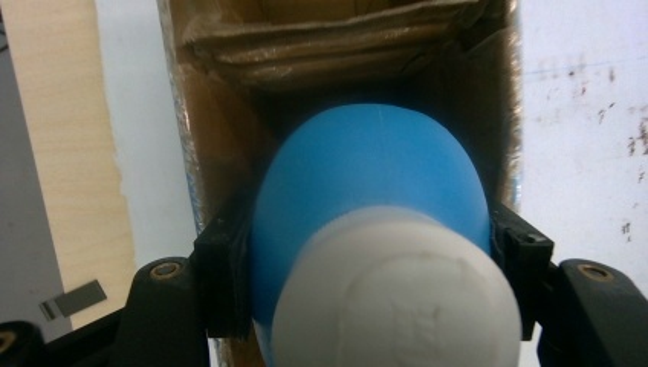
[request] which one is more distant pixel 124,72 or pixel 566,286
[reply] pixel 124,72
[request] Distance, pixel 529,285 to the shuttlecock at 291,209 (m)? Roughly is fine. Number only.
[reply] Not visible
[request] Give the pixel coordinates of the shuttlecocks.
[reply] Not in frame
[request] The blue bottle at 369,172 is how far from pixel 118,269 (m)? Roughly is fine. Number only.
[reply] 0.31
[request] Depth reading at the white cap at 398,302 (m)? Roughly is fine. Number only.
[reply] 0.05
